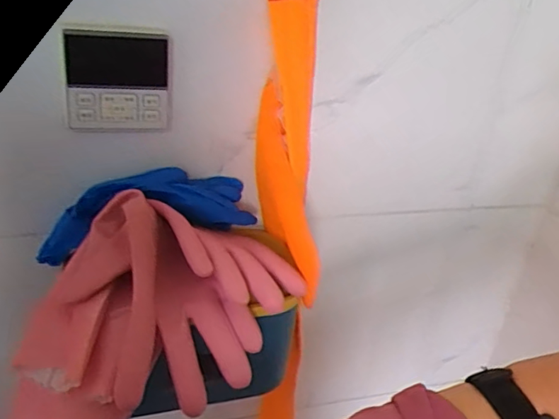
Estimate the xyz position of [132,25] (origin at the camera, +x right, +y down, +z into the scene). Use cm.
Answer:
(-11.5, -14.4, 42.4)

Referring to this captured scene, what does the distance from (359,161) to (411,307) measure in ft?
0.71

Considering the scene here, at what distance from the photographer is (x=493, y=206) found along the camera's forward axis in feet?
2.15

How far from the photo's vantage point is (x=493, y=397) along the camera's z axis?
1.050 feet

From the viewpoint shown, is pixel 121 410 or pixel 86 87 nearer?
pixel 121 410

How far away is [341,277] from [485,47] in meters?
0.30

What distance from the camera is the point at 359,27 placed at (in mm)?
495

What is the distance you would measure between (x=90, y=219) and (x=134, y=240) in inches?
2.15

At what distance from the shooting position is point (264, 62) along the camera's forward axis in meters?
0.47

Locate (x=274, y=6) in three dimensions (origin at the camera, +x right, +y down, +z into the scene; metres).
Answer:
(-0.004, -0.165, 0.439)

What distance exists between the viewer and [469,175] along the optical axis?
2.050 feet

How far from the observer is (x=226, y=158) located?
534 millimetres

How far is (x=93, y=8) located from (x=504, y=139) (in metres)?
0.45

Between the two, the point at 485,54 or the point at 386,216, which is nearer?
the point at 485,54

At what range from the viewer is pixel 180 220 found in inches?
18.00

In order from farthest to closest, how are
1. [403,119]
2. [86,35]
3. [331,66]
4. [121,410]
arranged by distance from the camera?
[403,119] → [331,66] → [86,35] → [121,410]

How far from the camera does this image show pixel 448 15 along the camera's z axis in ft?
1.66

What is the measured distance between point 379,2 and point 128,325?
346mm

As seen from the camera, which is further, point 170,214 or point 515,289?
point 515,289

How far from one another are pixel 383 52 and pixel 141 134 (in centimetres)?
23.7

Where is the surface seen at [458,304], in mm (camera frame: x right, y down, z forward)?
(232, 123, 698)

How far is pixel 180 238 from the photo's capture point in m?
0.44

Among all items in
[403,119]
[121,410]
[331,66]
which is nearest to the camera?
[121,410]
